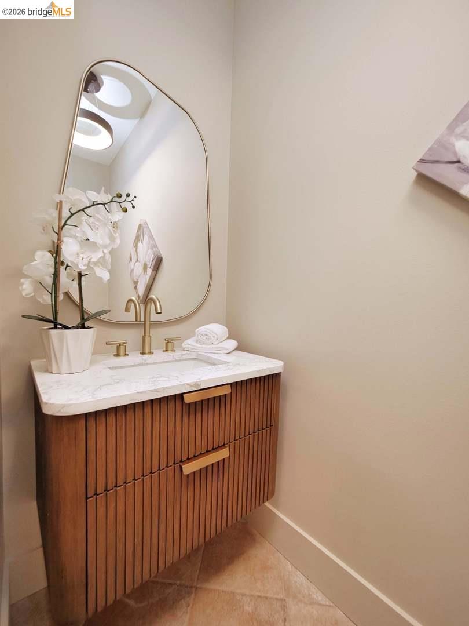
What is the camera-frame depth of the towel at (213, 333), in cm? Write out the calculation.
Edges: (194, 336), (228, 332)
Physical span across the line of sight ~ 15.9 cm
Span in pixels = sqrt((228 - 194)**2 + (336 - 332)**2) = 34 px
Focal length ~ 250 px
Distance from the camera = focal length * physical span / span in pixels = 250 * 15.9 / 34 = 116.9 cm
